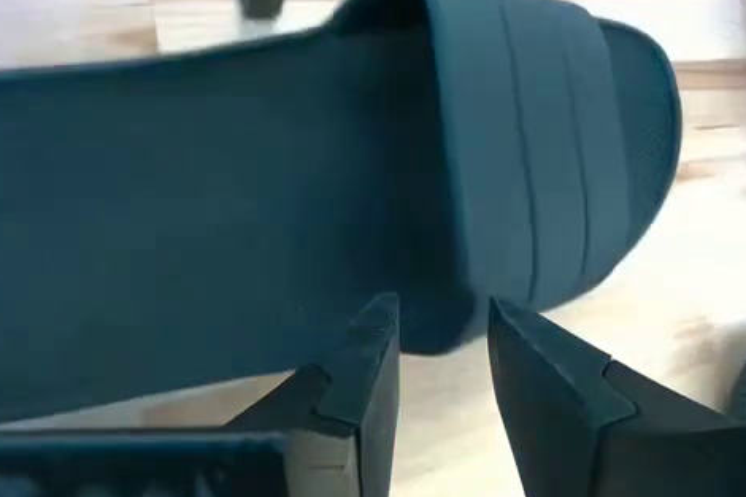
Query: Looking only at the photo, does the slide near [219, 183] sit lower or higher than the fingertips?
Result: Higher.
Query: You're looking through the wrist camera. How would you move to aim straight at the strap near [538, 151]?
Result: Right: 2.5 centimeters and up: 2.5 centimeters.
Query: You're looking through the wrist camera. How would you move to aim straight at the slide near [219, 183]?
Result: Left: 6.6 centimeters and up: 1.4 centimeters.
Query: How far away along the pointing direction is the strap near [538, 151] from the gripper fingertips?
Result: 4.4 centimeters.
